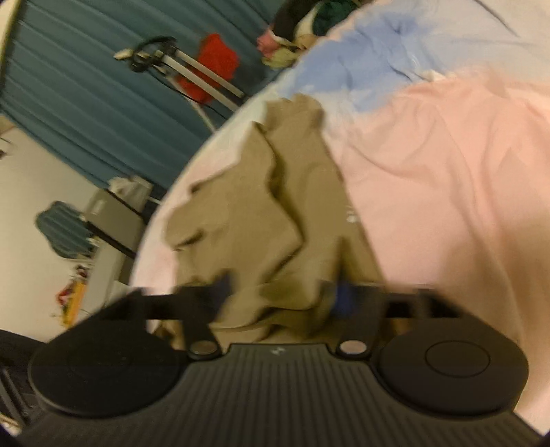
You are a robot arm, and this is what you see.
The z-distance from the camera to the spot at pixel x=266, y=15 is 1066 millimeters.
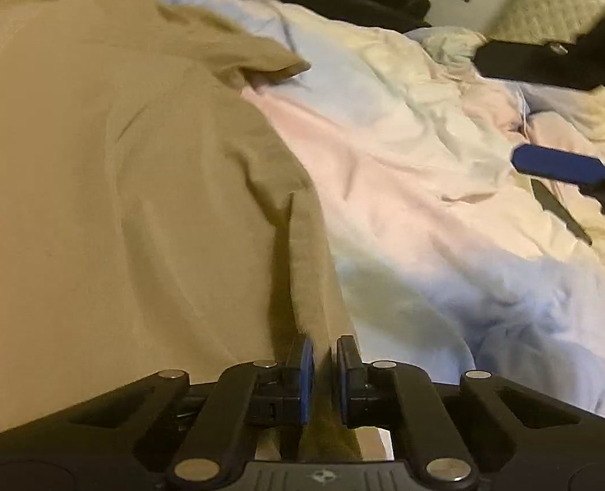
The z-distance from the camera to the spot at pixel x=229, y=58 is 396 millimeters.
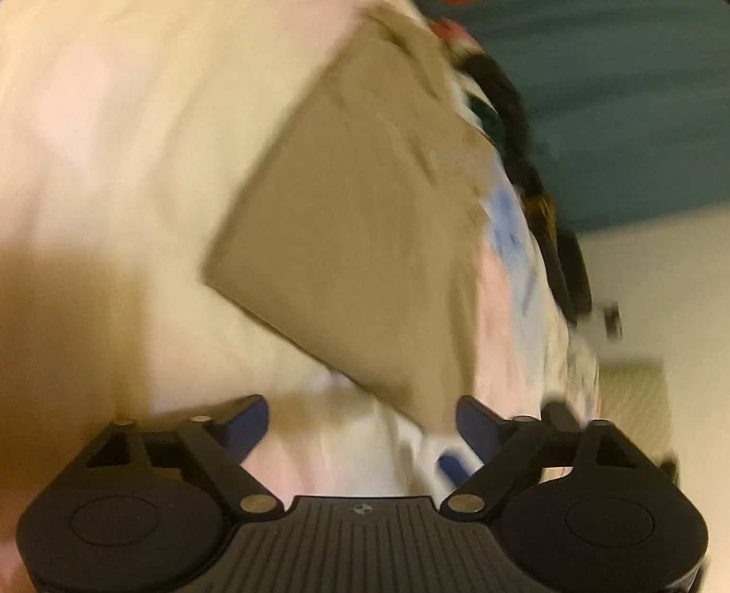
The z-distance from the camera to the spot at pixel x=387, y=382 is 229 millimeters.
